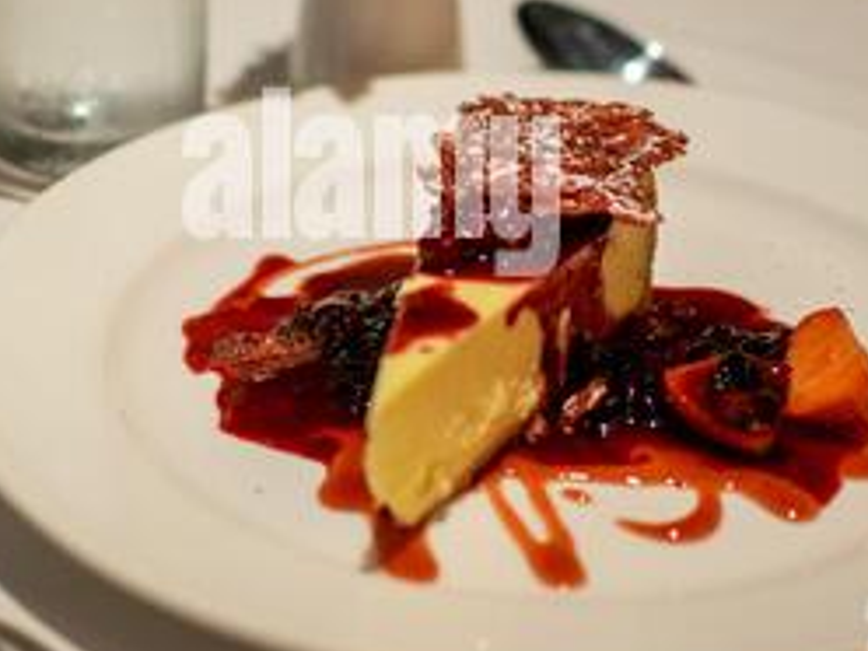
In the real scene, point 187,369 and the silver spoon at 593,43 are separated by 0.215 m, point to point.
Point 89,8 sits 0.798 m from the camera.
The camera depth at the silver spoon is 0.869 m.
Measured from the camera, point 187,369 is 0.705 m away.
The distance between the camera and point 551,229 comes out to 0.732 m.
